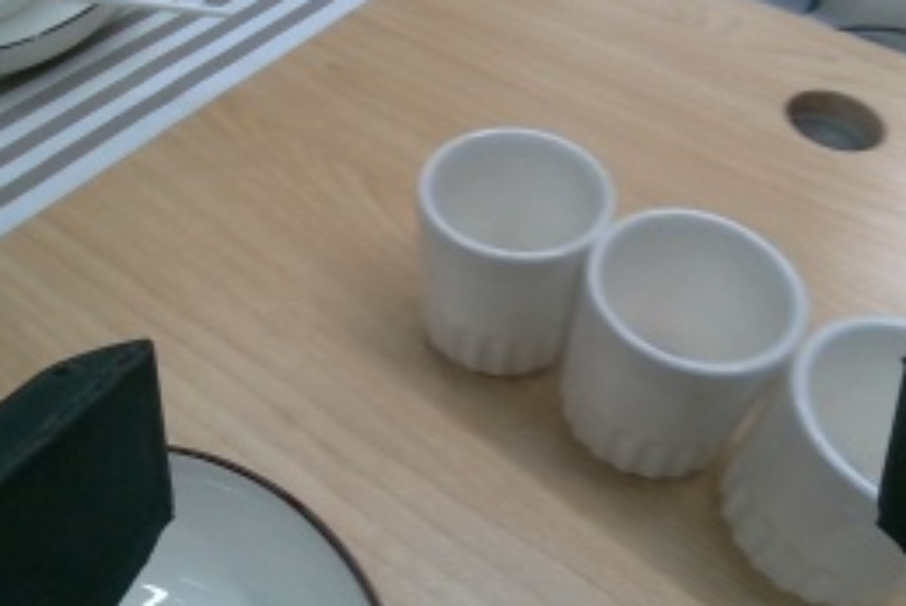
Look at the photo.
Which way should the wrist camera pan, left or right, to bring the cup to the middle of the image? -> right
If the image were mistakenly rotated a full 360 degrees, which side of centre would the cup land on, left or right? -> right
